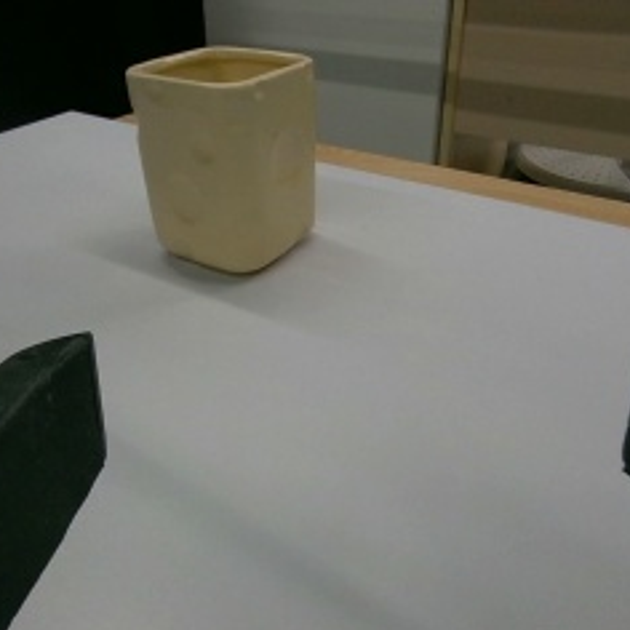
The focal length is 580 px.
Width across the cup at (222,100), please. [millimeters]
96 mm
